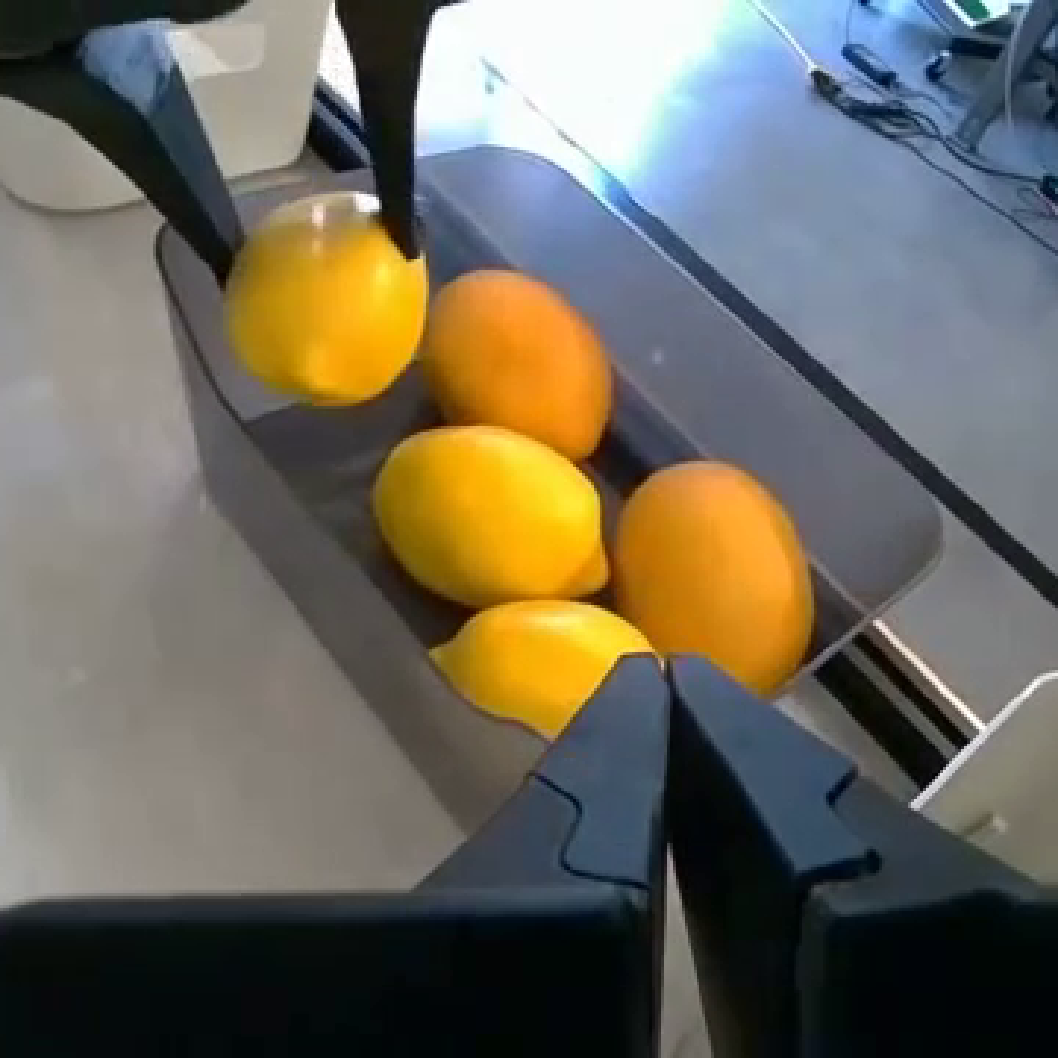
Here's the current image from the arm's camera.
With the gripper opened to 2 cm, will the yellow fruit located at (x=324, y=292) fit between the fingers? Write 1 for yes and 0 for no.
0

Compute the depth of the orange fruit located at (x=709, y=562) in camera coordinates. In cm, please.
The camera is 26.2 cm from the orange fruit located at (x=709, y=562).

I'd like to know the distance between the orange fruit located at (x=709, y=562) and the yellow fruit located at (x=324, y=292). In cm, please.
Roughly 12.3 cm in a straight line.

